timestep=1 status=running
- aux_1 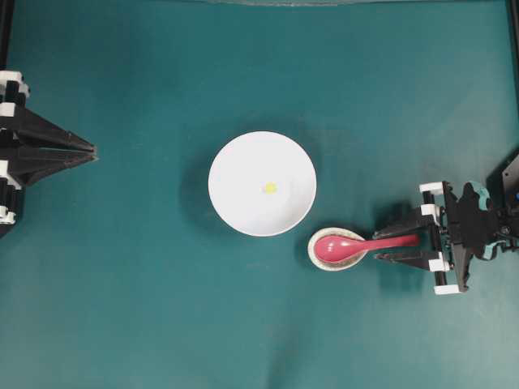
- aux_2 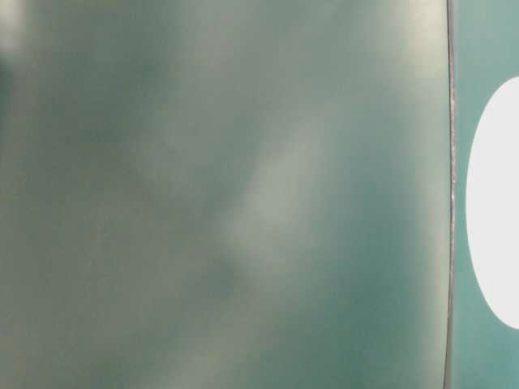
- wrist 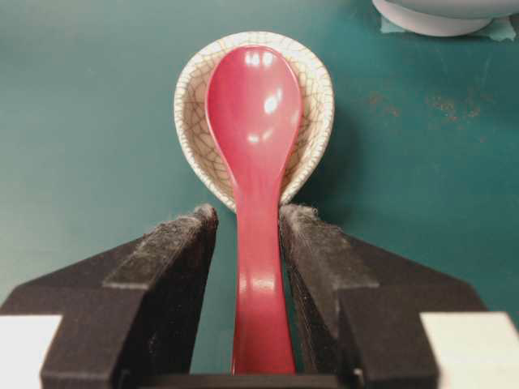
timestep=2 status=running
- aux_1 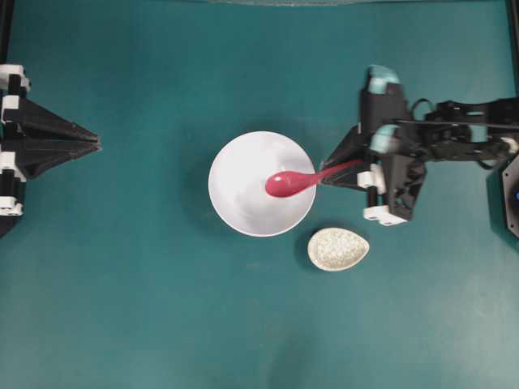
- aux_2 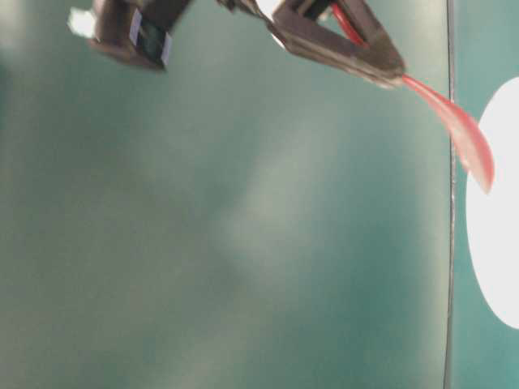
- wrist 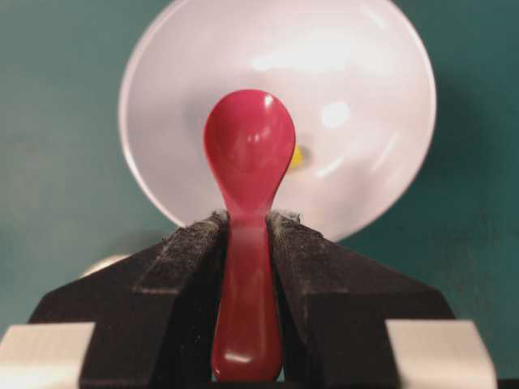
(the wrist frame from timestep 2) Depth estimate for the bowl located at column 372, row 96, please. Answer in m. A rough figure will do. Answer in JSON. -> {"answer_m": 0.29}
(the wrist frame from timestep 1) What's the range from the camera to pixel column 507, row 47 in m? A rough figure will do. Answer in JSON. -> {"answer_m": 0.26}
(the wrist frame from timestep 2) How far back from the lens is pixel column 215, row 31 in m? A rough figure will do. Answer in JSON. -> {"answer_m": 0.30}
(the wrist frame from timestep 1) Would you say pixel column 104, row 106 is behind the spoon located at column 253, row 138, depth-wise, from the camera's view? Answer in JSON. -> {"answer": true}
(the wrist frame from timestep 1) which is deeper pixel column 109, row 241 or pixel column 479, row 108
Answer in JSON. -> {"answer": "pixel column 479, row 108"}
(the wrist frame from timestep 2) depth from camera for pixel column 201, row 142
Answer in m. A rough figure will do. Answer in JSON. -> {"answer_m": 0.30}
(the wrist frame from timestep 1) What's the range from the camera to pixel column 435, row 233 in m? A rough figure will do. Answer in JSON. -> {"answer_m": 0.20}
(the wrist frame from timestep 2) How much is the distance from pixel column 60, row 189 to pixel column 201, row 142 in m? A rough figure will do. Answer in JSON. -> {"answer_m": 0.10}
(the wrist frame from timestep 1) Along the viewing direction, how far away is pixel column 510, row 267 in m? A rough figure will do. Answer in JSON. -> {"answer_m": 0.19}
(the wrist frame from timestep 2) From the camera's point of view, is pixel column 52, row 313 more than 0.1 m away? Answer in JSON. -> {"answer": false}
